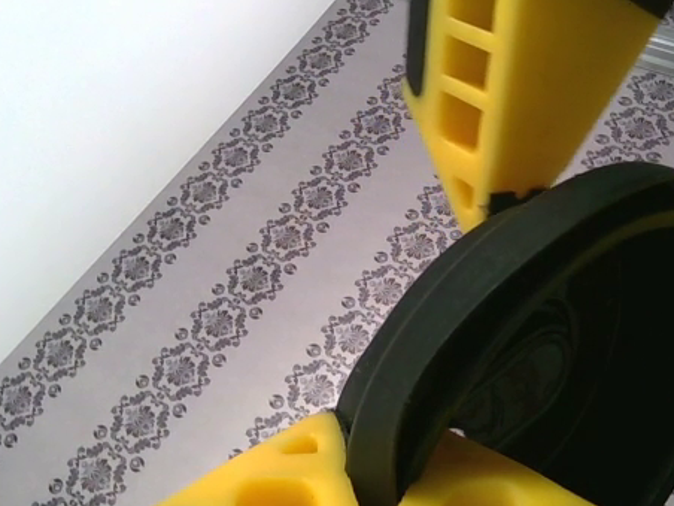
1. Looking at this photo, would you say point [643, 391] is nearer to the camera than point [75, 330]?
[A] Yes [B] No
[A] Yes
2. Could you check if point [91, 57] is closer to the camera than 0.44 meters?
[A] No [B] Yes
[A] No
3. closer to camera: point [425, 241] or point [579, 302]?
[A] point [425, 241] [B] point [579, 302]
[B] point [579, 302]
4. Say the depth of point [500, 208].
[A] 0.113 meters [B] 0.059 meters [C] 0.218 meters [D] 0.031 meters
[A] 0.113 meters
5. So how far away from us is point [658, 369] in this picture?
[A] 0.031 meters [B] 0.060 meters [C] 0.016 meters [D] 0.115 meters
[D] 0.115 meters
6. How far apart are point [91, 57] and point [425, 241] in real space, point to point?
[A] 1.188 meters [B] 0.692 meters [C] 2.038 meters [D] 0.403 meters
[D] 0.403 meters
